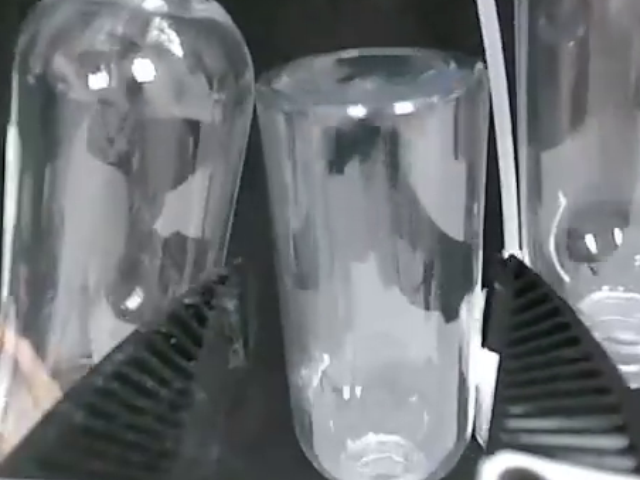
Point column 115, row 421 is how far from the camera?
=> 9.3 centimeters.
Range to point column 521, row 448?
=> 8.6 centimeters.
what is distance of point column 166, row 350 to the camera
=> 10.6 centimeters.
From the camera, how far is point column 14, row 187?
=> 13.7 centimeters.
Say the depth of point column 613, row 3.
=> 12.8 centimeters.
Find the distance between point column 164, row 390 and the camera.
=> 9.9 centimeters.
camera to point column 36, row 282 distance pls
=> 14.4 centimeters.
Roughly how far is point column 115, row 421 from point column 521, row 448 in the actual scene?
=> 5.6 centimeters.
